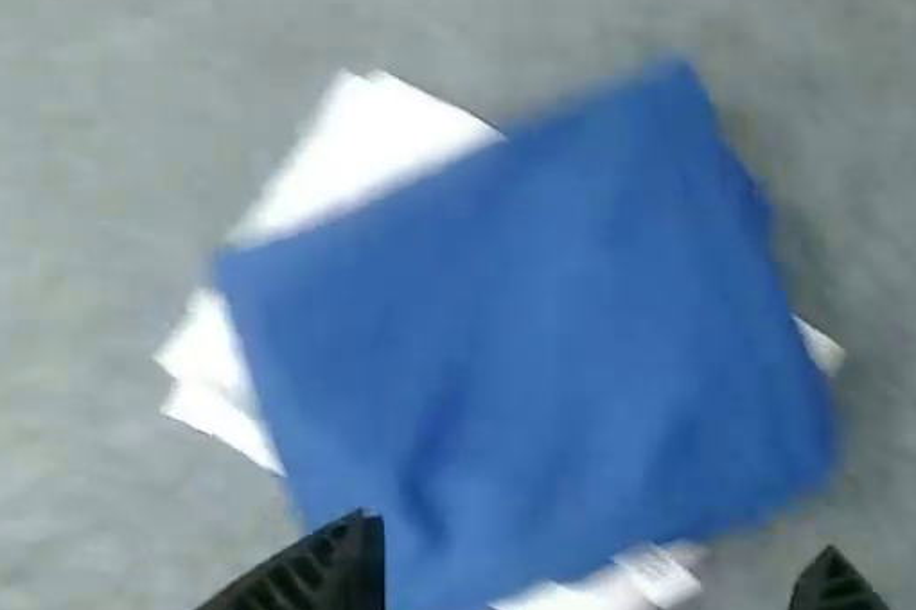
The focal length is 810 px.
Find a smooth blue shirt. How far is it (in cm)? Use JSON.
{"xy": [532, 332], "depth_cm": 25.4}
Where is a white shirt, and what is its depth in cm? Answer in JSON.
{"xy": [318, 140], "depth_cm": 28.9}
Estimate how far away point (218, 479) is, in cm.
30.4
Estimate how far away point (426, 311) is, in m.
0.260
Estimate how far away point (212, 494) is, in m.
0.305
